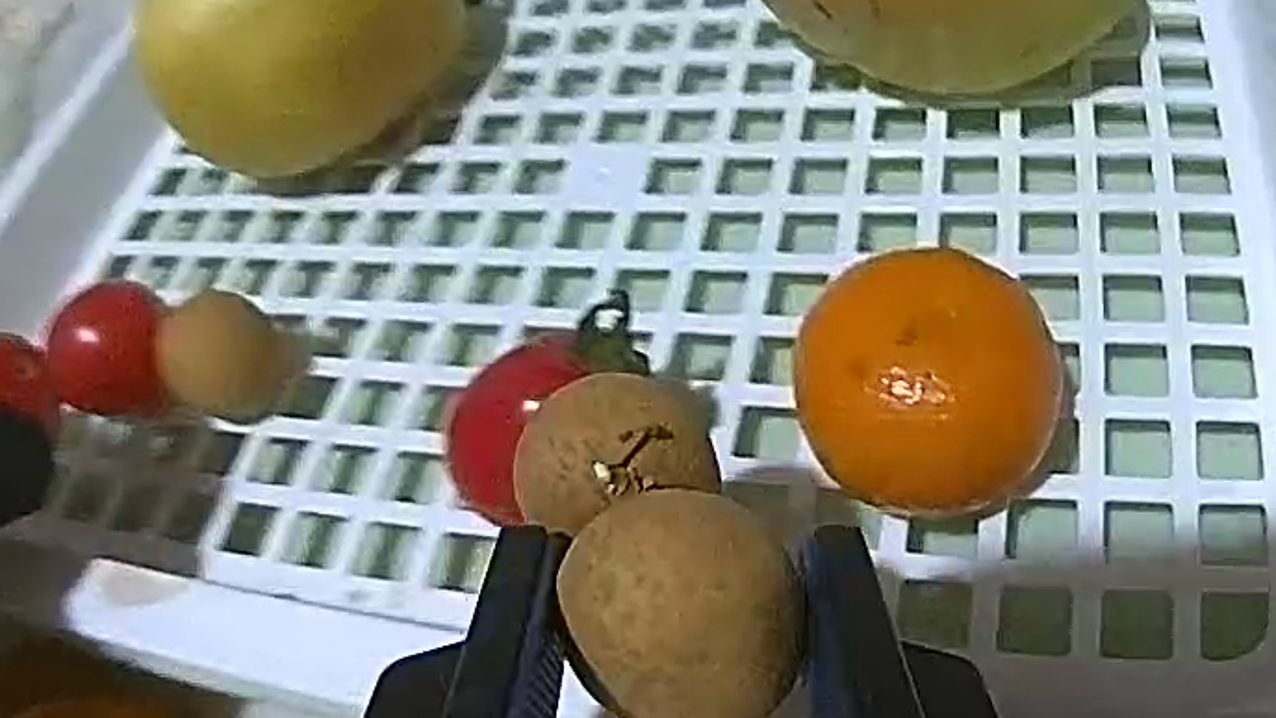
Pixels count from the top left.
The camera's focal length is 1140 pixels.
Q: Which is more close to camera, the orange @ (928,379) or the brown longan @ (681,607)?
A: The brown longan, it seems.
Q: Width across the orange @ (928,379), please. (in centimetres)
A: Close to 4.1 centimetres.
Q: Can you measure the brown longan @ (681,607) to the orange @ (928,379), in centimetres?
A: Estimated: 6.4 centimetres.
